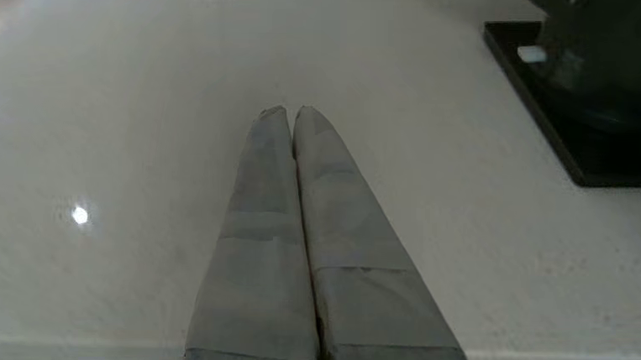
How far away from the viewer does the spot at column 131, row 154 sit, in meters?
0.45 m.
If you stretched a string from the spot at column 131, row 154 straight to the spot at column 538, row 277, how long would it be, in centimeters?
33 cm.
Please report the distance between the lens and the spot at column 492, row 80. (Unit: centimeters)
57 cm.
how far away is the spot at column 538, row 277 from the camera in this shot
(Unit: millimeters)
396 mm.
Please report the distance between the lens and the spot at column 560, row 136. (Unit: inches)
19 in.
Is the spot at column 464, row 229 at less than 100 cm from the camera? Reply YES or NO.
YES.
